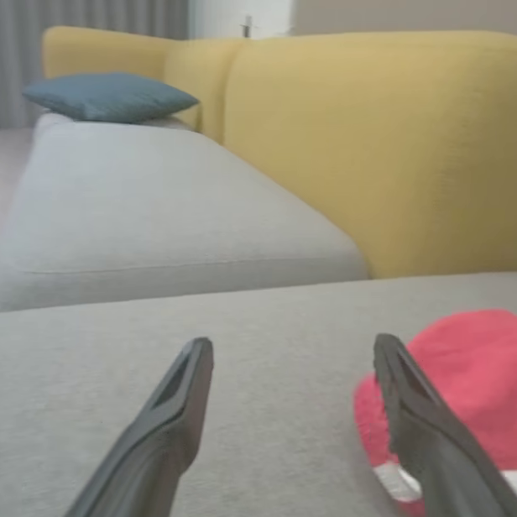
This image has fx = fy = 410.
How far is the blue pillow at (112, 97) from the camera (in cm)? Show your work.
Actual span ≈ 60.7 cm
Edges: (26, 97), (194, 97)
Span in pixels = 194 − 26 = 168 px
Depth = focal length × actual span ÷ span in pixels = 410 × 60.7 ÷ 168 = 148.1 cm
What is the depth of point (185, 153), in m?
1.028
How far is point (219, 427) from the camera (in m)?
0.244
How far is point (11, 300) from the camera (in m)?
0.481
